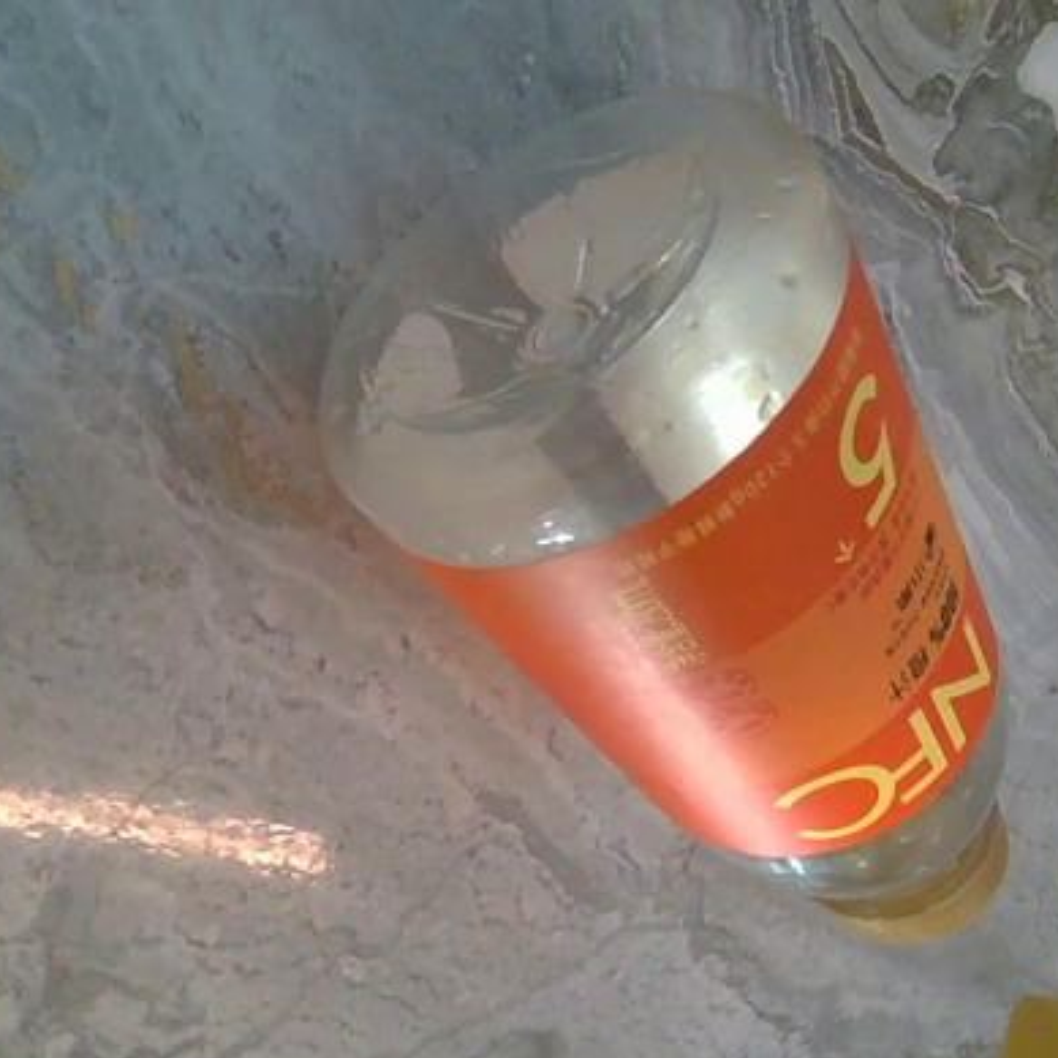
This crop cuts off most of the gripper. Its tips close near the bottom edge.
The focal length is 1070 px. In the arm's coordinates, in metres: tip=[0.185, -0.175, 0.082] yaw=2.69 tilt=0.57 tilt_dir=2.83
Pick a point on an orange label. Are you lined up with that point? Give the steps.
Orange label: pixel (689, 545)
Going straight down, the gripper lands at: (198, 750)
Gap right in the picture ~ 0.035 m
Gap up in the picture ~ 0.037 m
Picture right, in the arm's axes = (cos(yaw), sin(yaw)) = (cos(2.69), sin(2.69)) = (-0.900, 0.436)
Picture up, in the arm's axes = (-sin(yaw), cos(yaw)) = (-0.436, -0.900)
Move = gap right * picture right + gap up * picture up = 0.035 * (-0.900, 0.436) + 0.037 * (-0.436, -0.900) = (-0.048, -0.018) m
New position = tip + move = (0.185, -0.175) + (-0.048, -0.018) = (0.137, -0.193) m
Length of the move = sqrt((-0.048)**2 + (-0.018)**2) = 0.051 m
Lined up (within 0.02 m)? 0.051 >= 0.02, so no
